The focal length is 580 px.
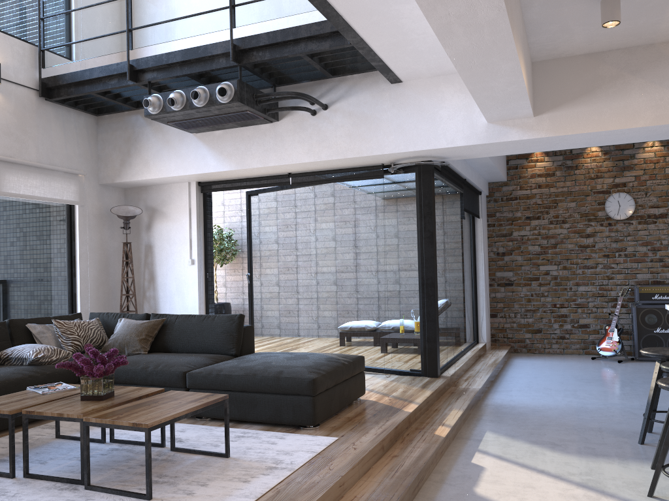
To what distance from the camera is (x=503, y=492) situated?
315 centimetres

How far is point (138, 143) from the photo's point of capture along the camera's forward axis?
6.14 metres

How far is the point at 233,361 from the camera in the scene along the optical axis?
14.5 feet

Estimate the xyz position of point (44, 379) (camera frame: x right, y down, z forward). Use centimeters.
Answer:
(-209, 87, 417)

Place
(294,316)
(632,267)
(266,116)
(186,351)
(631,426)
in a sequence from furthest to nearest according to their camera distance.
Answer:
(632,267) > (294,316) > (266,116) > (186,351) > (631,426)

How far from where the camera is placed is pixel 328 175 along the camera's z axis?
582 cm

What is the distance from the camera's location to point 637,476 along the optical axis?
11.0 ft

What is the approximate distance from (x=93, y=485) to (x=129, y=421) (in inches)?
17.8

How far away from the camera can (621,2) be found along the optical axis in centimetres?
363

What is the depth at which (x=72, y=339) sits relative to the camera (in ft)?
16.0

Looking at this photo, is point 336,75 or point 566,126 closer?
point 566,126

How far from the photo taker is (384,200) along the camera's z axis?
5584 mm

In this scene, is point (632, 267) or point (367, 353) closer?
point (367, 353)

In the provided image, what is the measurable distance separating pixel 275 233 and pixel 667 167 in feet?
16.7

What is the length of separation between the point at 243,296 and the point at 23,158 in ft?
15.8

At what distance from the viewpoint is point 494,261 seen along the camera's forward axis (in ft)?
27.0

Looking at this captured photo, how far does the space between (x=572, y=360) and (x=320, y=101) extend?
4.73m

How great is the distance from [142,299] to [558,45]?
4.93m

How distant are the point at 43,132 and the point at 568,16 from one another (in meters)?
4.80

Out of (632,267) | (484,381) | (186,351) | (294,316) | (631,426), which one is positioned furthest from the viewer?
(632,267)

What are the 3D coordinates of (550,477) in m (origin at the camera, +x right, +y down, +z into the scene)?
(1.25, 1.27, 3.35)

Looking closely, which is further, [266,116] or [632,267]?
[632,267]

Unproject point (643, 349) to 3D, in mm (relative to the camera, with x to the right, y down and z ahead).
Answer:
(2138, 628, 4013)
